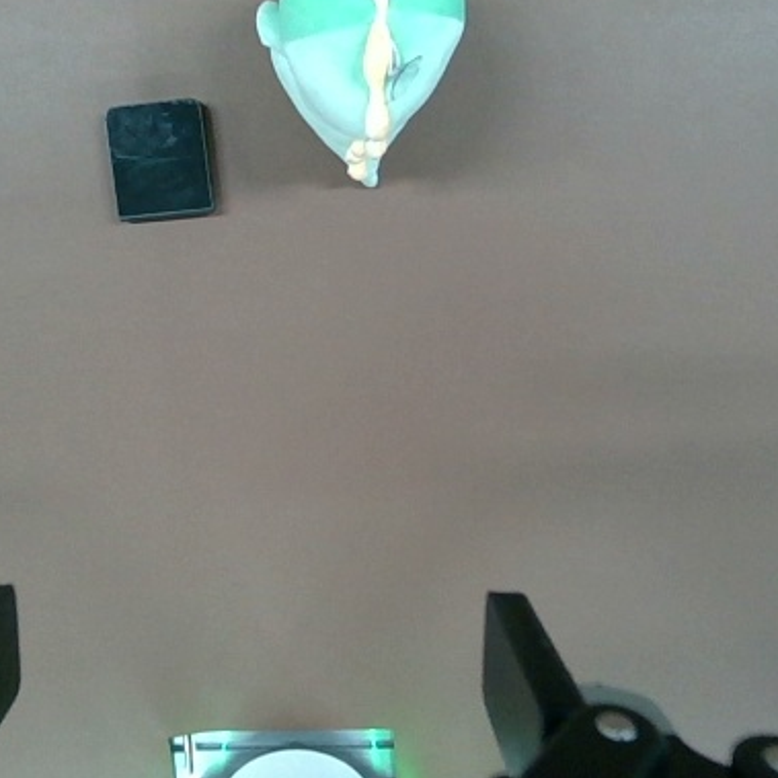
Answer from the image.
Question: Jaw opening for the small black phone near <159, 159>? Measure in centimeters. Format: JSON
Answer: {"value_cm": 7.5}

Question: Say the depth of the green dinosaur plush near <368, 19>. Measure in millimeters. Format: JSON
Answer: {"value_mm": 402}

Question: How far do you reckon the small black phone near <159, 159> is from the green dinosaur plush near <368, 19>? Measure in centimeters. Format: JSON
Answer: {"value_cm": 23.6}

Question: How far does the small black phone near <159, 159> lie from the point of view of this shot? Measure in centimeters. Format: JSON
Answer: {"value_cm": 58.8}

